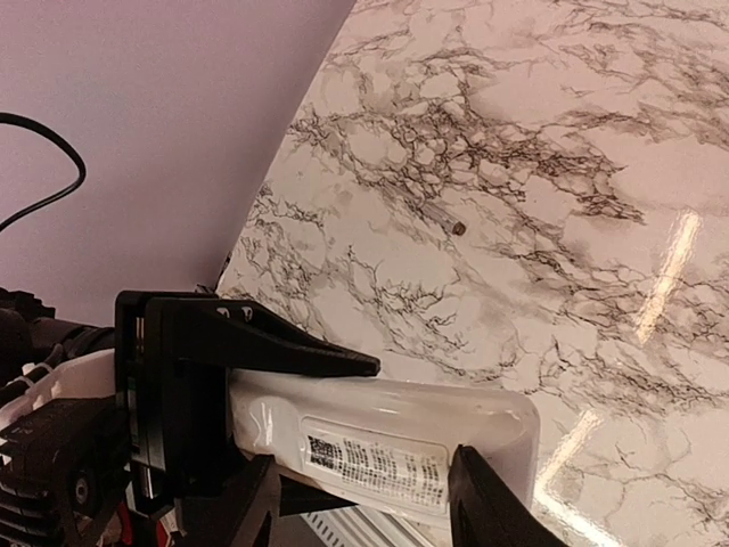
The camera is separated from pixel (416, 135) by 45.8 cm.
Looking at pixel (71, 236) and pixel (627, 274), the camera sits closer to pixel (627, 274).
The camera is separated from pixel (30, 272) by 49.0 cm.
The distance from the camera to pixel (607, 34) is 31.2 cm.
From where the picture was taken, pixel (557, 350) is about 31.6 cm away.
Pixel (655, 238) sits 27.1 cm from the camera.
